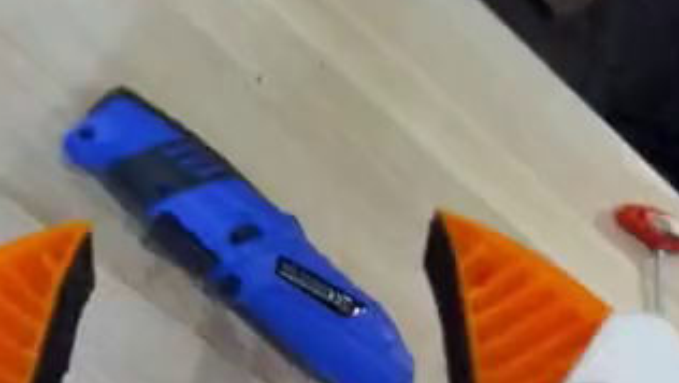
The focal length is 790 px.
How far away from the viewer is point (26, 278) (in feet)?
0.501

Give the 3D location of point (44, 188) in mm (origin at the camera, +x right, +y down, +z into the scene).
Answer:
(-134, -1, 344)

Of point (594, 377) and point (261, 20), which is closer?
point (594, 377)

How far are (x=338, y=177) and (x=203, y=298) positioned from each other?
4.39 inches

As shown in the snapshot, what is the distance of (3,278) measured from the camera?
0.151 meters

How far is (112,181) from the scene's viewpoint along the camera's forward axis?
0.352 m

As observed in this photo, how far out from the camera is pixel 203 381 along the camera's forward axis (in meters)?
0.367

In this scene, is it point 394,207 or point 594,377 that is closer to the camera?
point 594,377

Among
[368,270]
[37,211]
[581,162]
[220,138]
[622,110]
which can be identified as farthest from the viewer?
[622,110]

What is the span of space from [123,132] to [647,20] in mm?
2188

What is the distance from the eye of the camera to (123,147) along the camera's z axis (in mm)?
339

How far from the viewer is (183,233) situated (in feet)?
1.166

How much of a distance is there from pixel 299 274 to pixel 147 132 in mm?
95

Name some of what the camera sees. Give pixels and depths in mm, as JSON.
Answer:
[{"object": "screwdriver", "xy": [239, 246], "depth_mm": 355}]

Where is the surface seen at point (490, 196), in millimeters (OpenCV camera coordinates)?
(94, 3, 512)

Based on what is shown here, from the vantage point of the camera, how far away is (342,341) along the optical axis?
1.212 feet

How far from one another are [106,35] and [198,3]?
6.0 centimetres

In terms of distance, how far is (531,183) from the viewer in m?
0.538
